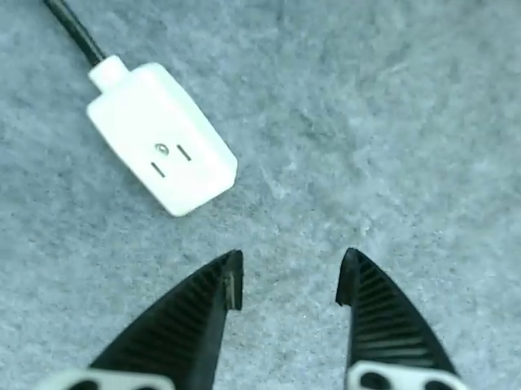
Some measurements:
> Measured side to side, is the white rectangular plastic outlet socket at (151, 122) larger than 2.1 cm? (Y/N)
Y
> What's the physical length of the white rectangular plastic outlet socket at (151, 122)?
5.6 cm
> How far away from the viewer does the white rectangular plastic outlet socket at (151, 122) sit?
11.8 cm
